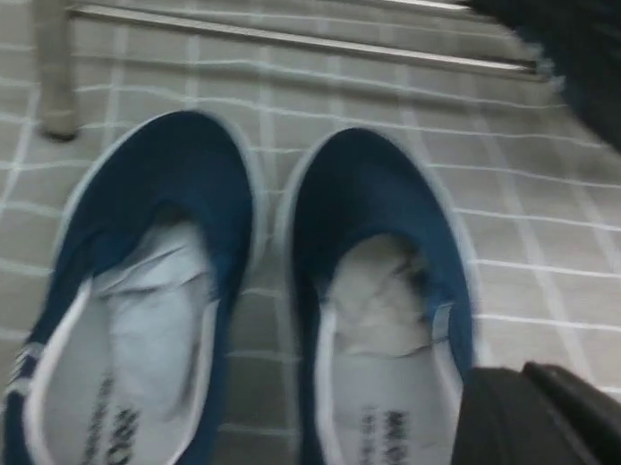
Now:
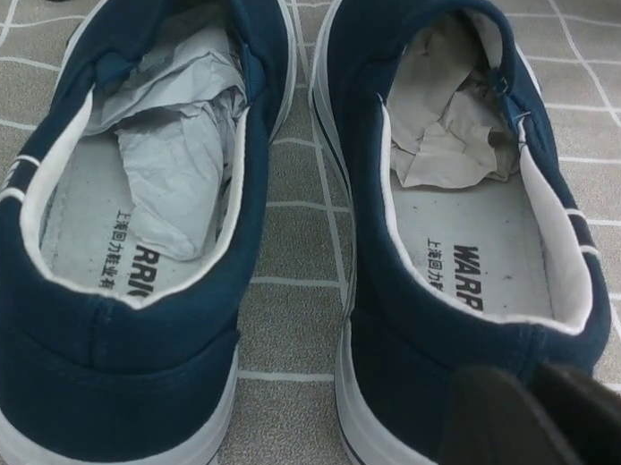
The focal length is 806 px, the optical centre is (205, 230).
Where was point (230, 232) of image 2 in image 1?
[195, 420]
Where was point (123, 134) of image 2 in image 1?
[111, 299]
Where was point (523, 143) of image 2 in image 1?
[444, 338]
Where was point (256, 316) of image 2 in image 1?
[218, 462]
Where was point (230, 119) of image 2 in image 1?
[200, 301]
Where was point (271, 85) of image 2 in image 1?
[237, 265]
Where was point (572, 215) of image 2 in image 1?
hidden
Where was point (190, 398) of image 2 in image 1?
out of view
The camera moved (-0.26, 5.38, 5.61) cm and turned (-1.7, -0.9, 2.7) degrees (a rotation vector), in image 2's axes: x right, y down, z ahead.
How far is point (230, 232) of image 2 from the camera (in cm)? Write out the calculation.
Same point in image 1: (195, 420)
Lens distortion: small
With the camera's turn undone = (195, 420) rotated by (1.7, 0.9, -2.7) degrees = (216, 395)
Shift in y = 395 - 232 = 163 px
Pixels from centre = 395 - 230 = 165 px
Depth = (focal length * move down - pixels from centre * move ahead) / shift = (806 * 5.38 - 165 * 5.61) / 163 = (4336.28 - 925.65) / 163 = 3410.63 / 163 = 20.9 cm
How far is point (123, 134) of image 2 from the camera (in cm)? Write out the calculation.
Same point in image 1: (111, 299)
Lens distortion: small
With the camera's turn undone = (111, 299) rotated by (1.7, 0.9, -2.7) degrees = (127, 279)
Shift in y = 279 - 134 = 145 px
Pixels from centre = 279 - 230 = 49 px
Depth = (focal length * move down - pixels from centre * move ahead) / shift = (806 * 5.38 - 49 * 5.61) / 145 = (4336.28 - 274.89) / 145 = 4061.39 / 145 = 28.0 cm
